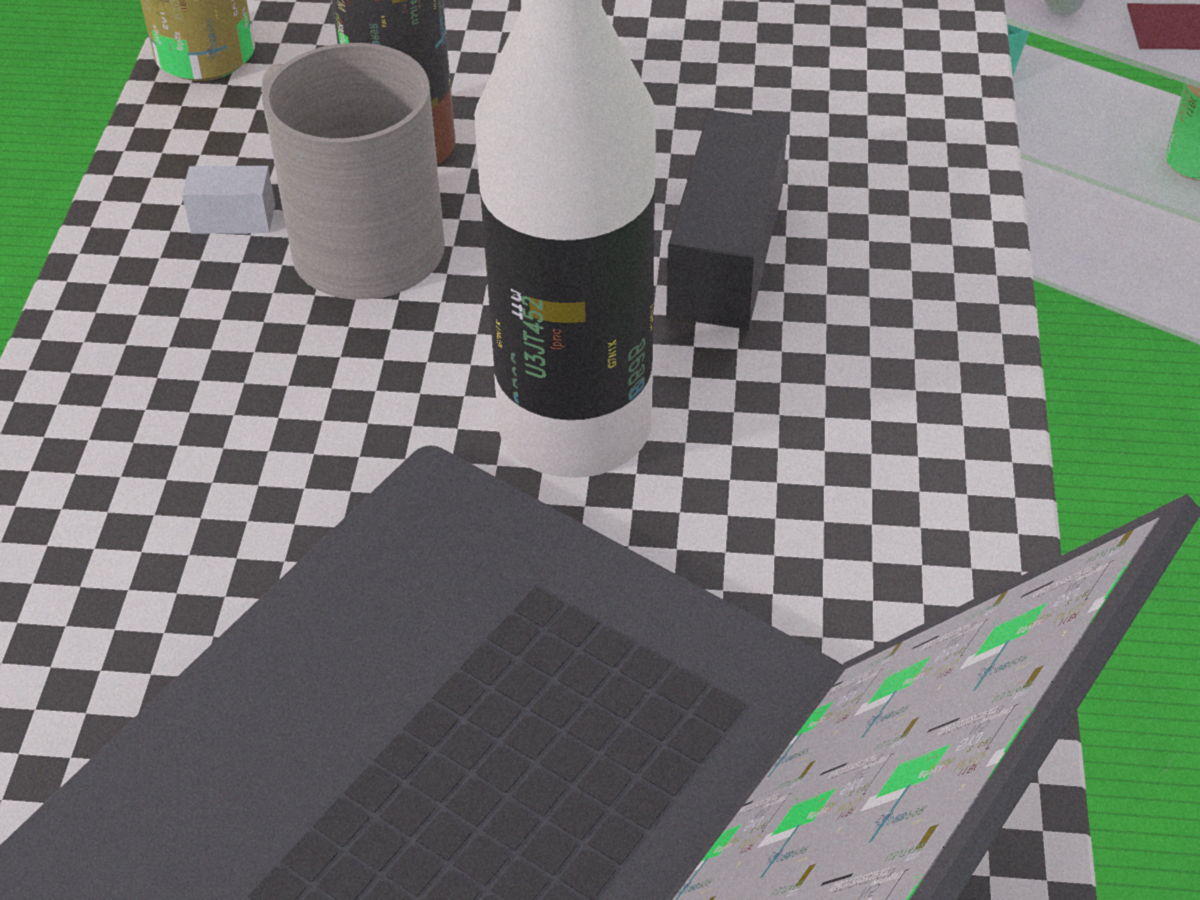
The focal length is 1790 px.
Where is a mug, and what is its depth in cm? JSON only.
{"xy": [361, 184], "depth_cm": 89.3}
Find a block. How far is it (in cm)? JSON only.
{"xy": [726, 219], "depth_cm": 91.1}
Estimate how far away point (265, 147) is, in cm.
103.8
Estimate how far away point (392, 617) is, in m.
0.791
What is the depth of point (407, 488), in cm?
84.2
